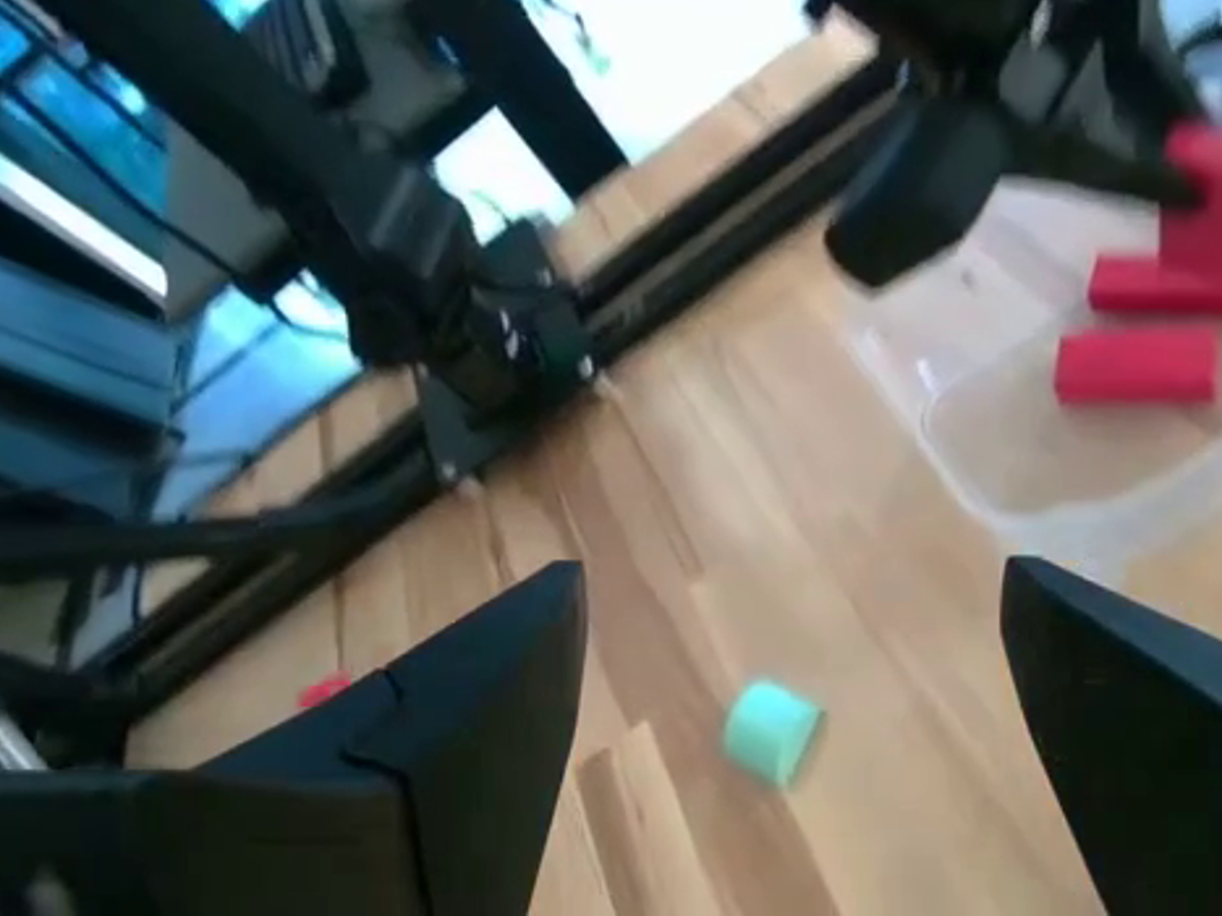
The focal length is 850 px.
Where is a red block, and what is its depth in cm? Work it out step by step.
Position in the image: (1121, 365)
Endpoints: (1136, 328), (1136, 401)
Size in the image = 401 - 328 = 73 px
True size: about 3.2 cm
Distance = focal length * true size / size in the image = 850 * 3.2 / 73 = 37.3 cm
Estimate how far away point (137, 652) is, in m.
0.599
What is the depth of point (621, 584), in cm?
44.7
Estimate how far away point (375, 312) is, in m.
0.432
